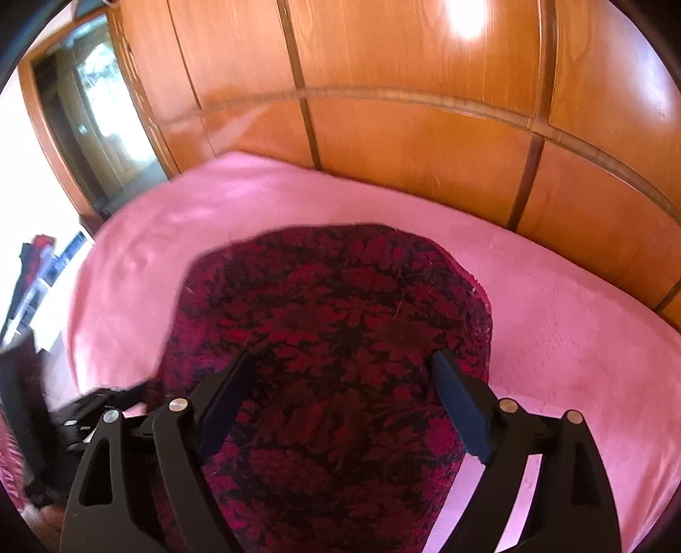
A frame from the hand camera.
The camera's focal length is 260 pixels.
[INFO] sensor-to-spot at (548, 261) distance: 22.9 cm
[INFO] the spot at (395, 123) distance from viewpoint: 34.9 cm
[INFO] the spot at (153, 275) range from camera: 30.5 cm
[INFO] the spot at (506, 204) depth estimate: 33.6 cm
